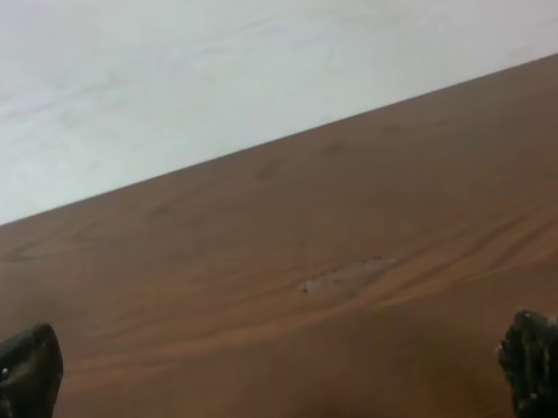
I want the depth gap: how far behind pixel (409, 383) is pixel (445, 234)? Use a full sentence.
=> Seen from the camera, pixel (445, 234) lies further off than pixel (409, 383) by about 9.7 cm.
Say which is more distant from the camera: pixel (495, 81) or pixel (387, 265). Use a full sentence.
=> Of the pair pixel (495, 81) and pixel (387, 265), the one farther out is pixel (495, 81).
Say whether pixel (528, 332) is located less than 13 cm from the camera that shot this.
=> yes
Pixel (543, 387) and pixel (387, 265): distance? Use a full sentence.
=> The vector from pixel (543, 387) to pixel (387, 265) has a length of 27.0 cm.
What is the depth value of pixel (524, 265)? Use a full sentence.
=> Measured from the camera, pixel (524, 265) is 31.5 cm away.
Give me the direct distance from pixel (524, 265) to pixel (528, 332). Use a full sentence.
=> Measured point to point, pixel (524, 265) and pixel (528, 332) are 25.8 cm apart.
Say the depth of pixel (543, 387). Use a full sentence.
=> Pixel (543, 387) has a depth from the camera of 8.2 cm.
